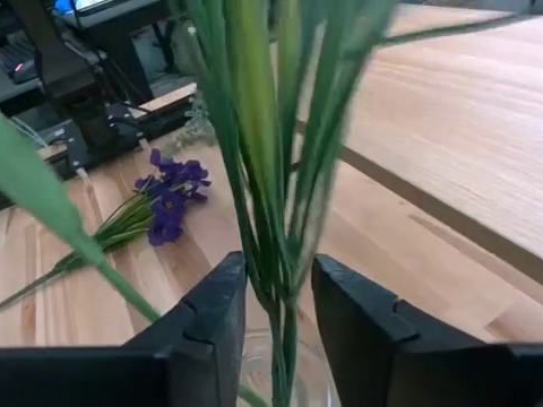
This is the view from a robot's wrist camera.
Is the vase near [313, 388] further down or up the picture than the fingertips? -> down
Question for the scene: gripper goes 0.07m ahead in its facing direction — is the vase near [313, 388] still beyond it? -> yes
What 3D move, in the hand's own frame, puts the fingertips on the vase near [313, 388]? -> 1.3in to the right, then 5.8in down, then 3.6in forward
